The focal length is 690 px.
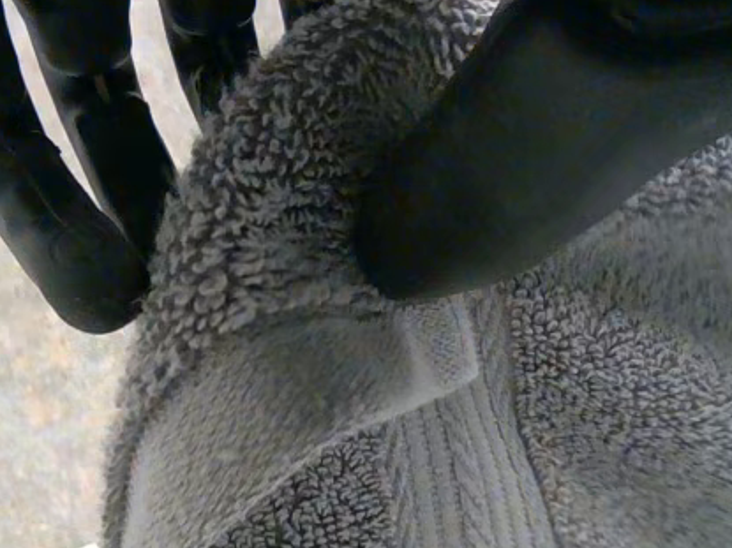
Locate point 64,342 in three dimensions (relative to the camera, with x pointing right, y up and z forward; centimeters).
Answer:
(-29.6, -6.7, 65.0)

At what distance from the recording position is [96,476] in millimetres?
653

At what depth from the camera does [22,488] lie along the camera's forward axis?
625mm

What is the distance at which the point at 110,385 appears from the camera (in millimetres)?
665

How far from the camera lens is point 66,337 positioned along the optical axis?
651 mm

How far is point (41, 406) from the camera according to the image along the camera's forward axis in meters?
0.638

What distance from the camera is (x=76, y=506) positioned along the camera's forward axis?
644 mm

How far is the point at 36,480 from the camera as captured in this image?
631 millimetres

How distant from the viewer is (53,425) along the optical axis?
0.641 metres

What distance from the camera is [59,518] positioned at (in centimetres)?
63.7
